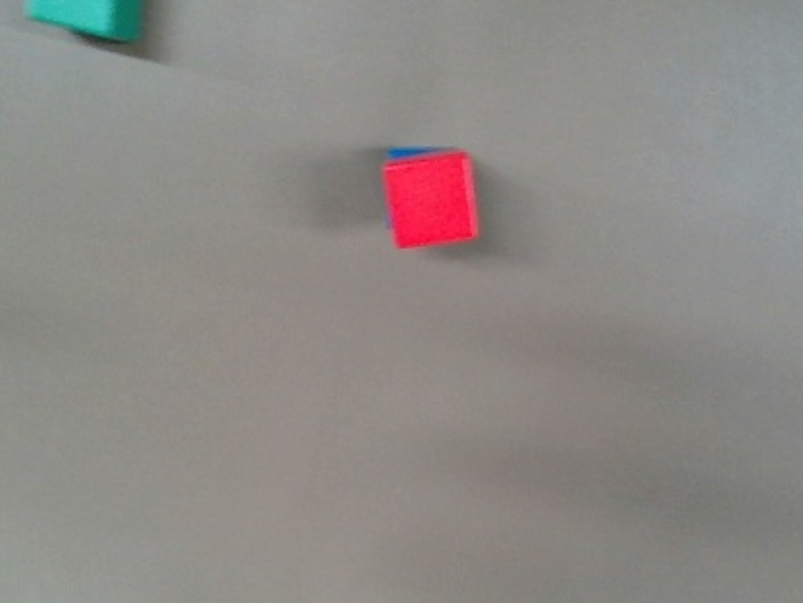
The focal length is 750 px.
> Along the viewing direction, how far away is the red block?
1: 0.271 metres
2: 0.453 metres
2
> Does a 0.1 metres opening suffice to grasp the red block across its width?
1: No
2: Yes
2
